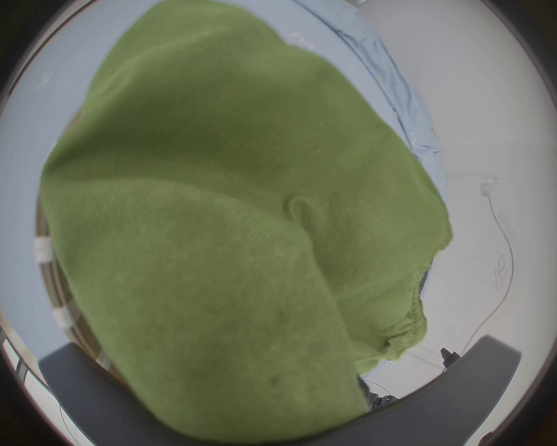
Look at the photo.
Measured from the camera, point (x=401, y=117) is 33.1 cm away.
